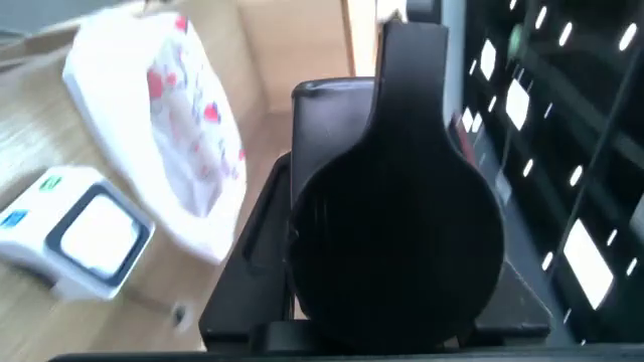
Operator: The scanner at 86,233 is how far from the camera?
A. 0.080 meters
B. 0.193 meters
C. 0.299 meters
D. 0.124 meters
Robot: C
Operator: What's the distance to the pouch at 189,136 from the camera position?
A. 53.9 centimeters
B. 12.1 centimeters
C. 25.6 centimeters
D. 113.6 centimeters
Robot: A
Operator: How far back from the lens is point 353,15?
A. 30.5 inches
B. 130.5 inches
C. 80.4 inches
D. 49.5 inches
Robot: A
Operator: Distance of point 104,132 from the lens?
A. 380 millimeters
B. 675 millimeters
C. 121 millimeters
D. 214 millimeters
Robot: A
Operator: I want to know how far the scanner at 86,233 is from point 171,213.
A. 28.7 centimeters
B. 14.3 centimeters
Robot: B
